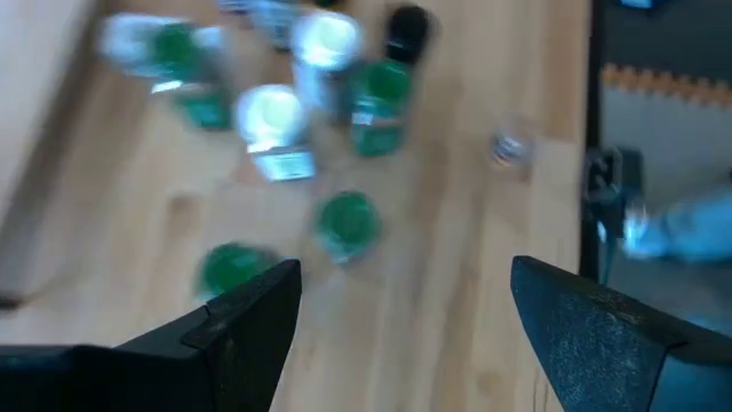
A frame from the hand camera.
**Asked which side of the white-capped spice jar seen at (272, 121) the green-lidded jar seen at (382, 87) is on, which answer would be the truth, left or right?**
right

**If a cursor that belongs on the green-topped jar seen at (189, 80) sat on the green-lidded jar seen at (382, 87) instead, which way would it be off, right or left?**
right

